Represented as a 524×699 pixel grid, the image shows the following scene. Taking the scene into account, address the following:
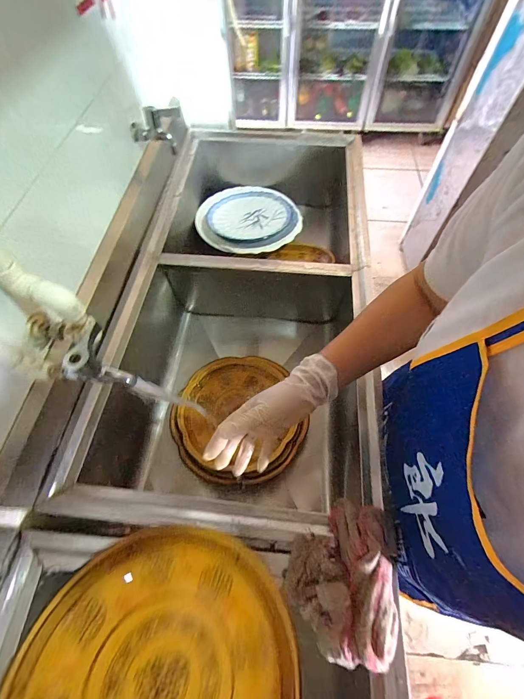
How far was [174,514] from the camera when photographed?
44.0 cm

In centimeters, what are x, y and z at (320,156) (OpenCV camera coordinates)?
(17.9, -58.5, 94.5)

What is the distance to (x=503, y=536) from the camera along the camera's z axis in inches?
7.83

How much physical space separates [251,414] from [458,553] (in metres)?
0.221

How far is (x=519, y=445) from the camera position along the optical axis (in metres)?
0.200

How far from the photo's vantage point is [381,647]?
1.087 feet

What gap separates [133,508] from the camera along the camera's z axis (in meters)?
0.442

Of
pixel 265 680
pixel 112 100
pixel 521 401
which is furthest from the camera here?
pixel 112 100

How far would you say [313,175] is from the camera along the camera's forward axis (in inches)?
39.07

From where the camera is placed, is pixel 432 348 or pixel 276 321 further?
pixel 276 321

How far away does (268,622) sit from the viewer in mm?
303

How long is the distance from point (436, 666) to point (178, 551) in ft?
3.958

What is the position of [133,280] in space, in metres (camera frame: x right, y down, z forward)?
(-0.275, -0.148, 0.665)

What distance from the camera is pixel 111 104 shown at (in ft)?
2.551

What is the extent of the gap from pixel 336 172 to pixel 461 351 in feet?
3.133

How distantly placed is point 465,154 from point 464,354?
1.620 m

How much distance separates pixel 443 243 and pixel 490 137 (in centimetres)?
141.4

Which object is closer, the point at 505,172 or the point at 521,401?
the point at 521,401

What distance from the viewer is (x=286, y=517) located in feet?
1.443

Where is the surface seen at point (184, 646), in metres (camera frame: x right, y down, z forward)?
(-0.071, 0.272, 0.284)

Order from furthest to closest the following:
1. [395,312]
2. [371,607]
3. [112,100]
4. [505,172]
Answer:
[112,100] → [395,312] → [371,607] → [505,172]

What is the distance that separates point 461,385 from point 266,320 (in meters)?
0.617

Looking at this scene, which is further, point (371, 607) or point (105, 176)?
point (105, 176)
